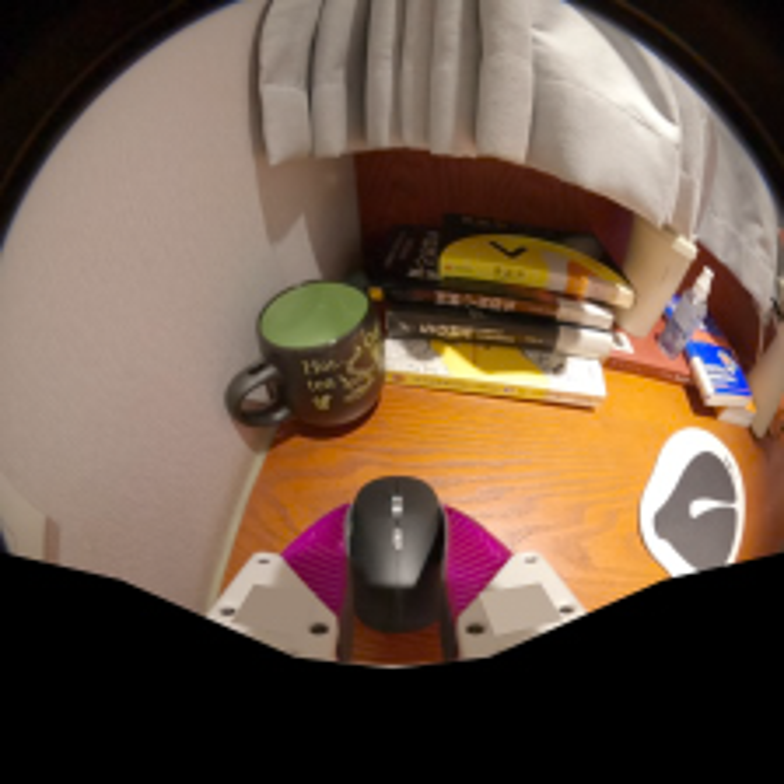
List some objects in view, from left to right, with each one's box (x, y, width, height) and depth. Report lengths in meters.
black mug: [224, 280, 161, 147], 0.180 m
book: [368, 228, 248, 101], 0.281 m
book: [385, 340, 221, 70], 0.255 m
book: [385, 304, 227, 56], 0.270 m
book: [438, 214, 196, 94], 0.271 m

